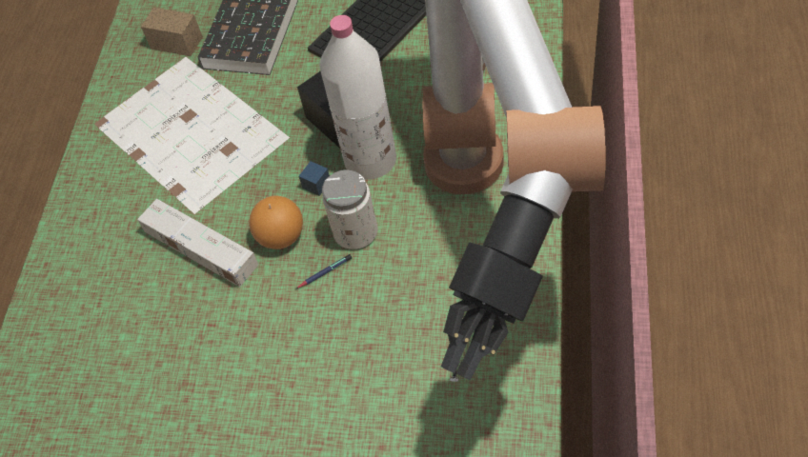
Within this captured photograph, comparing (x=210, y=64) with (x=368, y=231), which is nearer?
(x=368, y=231)

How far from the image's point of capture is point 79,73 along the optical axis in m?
2.653

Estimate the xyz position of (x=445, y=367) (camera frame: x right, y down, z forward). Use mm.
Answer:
(47, 156, 1080)

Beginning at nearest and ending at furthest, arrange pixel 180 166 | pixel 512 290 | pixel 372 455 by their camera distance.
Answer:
pixel 512 290
pixel 372 455
pixel 180 166

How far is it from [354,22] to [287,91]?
0.187 meters

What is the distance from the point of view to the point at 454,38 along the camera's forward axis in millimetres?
1342

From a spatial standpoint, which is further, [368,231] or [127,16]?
[127,16]

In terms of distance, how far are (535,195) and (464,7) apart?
0.265 m

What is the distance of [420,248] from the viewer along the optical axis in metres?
1.491

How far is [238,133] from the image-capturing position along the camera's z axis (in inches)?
65.32

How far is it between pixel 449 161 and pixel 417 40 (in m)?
0.325

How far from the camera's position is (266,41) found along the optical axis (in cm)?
173.2

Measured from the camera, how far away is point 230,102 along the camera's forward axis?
5.584 feet

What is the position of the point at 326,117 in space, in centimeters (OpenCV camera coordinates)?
(-12.7, -18.2, 157.2)

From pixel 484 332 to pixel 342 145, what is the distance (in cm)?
53.8

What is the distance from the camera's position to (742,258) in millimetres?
2116

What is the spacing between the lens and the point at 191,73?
5.745ft
